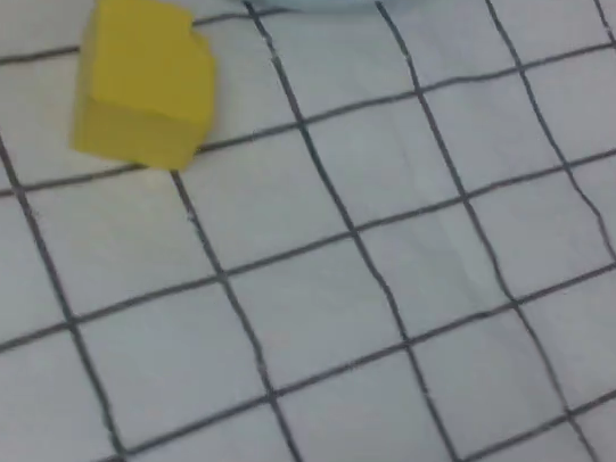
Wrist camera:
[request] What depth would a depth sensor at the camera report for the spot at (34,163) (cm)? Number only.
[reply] 30.3
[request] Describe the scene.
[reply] A yellow block sits on a white cloth-like surface with a dark grid pattern. Part of a pale bluish object is visible at the top edge. The image is slightly blurry.
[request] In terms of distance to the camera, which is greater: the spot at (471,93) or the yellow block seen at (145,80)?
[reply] spot at (471,93)
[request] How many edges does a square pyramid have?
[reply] A square pyramid has eight edges.
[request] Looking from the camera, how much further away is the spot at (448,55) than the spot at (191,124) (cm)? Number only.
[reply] 8.3
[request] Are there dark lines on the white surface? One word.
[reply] Yes
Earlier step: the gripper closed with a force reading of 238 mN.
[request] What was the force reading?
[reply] 238 mN
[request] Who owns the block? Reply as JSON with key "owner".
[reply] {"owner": "can't tell from the photo"}
